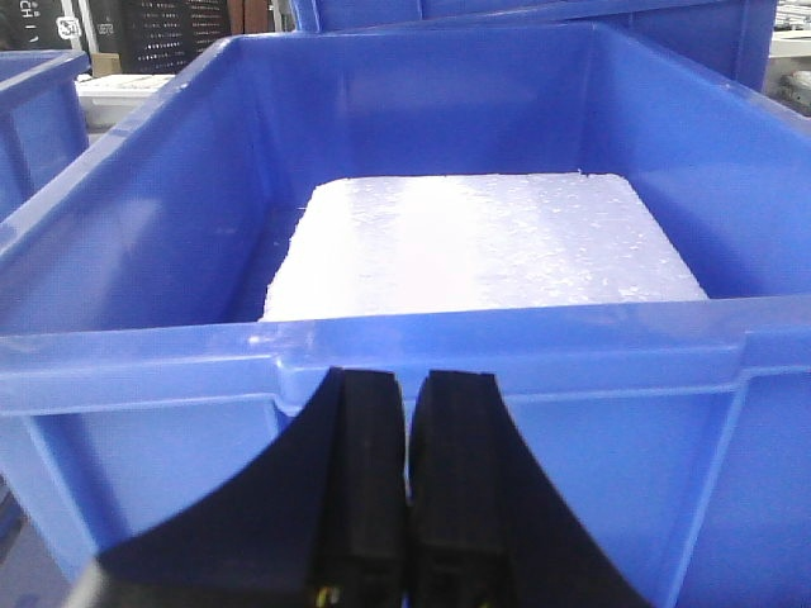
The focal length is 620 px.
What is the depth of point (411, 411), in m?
0.16
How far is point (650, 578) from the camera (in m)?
0.23
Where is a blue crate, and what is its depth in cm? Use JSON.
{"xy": [531, 367], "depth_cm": 15.1}
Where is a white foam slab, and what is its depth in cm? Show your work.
Pixel: (482, 240)
Edge pixels: (288, 251), (663, 232)
Size in the image = √((663 − 288)² + (251 − 232)²) = 375 px
Real size ≈ 23.7 cm
Distance = focal length × real size ÷ size in the image = 620 × 23.7 ÷ 375 = 39.2 cm
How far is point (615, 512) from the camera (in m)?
0.21
